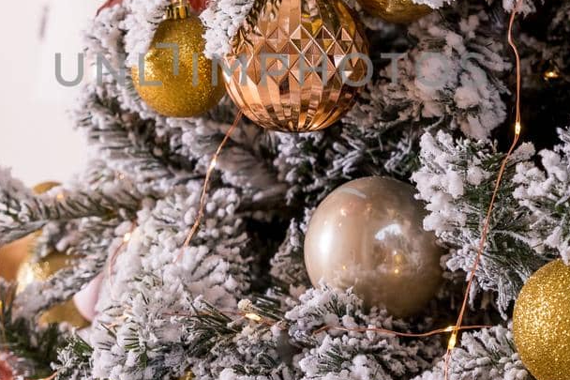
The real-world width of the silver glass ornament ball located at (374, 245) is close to 8.7 cm.
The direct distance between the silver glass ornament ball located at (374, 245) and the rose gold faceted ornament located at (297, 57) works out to 12.1 cm.
